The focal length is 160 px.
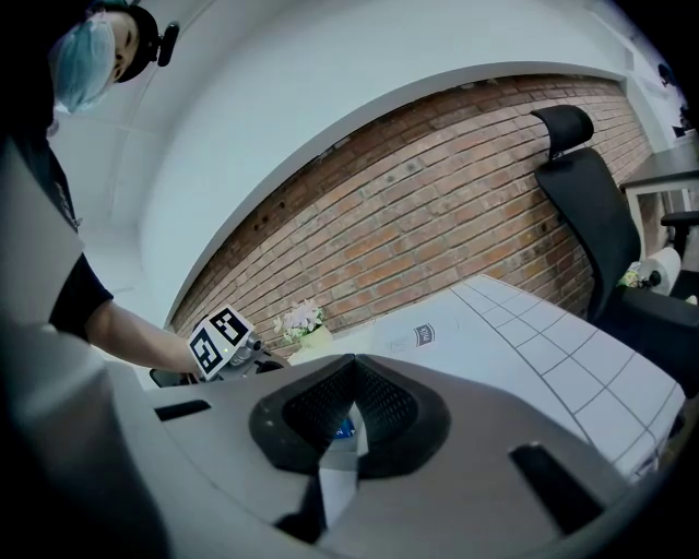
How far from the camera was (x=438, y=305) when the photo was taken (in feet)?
1.573

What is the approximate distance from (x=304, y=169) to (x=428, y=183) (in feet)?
1.689

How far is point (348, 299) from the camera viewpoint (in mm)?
677

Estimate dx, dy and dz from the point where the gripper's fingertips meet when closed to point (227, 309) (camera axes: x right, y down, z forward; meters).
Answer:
(-0.189, 0.000, 0.116)

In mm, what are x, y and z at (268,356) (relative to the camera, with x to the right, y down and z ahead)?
(-144, 139, 251)

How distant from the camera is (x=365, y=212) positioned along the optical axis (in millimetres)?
596

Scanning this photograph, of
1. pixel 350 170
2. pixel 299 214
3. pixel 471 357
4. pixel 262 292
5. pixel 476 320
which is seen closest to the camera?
pixel 471 357

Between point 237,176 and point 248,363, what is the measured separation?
77.6cm

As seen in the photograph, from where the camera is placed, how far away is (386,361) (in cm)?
9.1

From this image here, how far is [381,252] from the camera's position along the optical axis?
0.605 metres

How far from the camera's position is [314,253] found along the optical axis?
0.690 meters

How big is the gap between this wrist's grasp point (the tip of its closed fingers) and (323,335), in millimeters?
538

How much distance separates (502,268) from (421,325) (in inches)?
15.77

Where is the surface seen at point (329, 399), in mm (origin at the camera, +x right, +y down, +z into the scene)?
(-11, 63, 72)

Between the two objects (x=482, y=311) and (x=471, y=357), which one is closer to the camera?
(x=471, y=357)

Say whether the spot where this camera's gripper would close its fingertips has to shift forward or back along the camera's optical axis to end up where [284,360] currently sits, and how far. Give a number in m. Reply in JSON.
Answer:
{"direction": "forward", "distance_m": 0.164}

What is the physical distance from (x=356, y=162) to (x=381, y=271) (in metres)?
0.440

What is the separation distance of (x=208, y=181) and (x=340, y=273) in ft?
2.950

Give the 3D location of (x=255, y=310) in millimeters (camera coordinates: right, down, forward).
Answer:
(-561, 201, 870)

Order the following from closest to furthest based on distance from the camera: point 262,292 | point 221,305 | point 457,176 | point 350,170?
point 457,176
point 350,170
point 262,292
point 221,305

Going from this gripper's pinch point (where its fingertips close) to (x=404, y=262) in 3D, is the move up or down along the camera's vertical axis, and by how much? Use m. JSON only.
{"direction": "up", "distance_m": 0.103}

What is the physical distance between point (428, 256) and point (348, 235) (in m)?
0.308

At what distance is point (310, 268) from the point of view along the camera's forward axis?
707 mm

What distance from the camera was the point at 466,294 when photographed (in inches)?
17.07

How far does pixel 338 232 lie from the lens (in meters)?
0.641

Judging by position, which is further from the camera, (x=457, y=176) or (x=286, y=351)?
(x=286, y=351)
